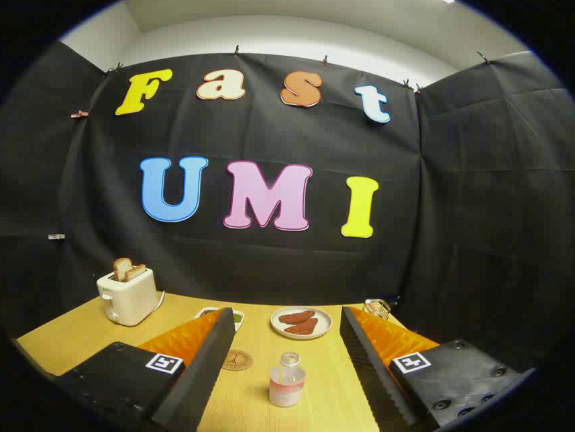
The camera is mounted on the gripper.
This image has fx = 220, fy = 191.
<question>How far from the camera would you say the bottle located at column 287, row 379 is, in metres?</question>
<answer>0.246 metres</answer>
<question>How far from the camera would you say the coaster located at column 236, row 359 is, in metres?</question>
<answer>0.414 metres</answer>
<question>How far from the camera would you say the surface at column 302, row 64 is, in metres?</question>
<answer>0.899 metres</answer>
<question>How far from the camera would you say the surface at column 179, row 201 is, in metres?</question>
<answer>0.833 metres</answer>
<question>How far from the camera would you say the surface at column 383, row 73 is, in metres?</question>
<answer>1.005 metres</answer>
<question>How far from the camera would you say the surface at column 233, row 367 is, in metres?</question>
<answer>0.380 metres</answer>
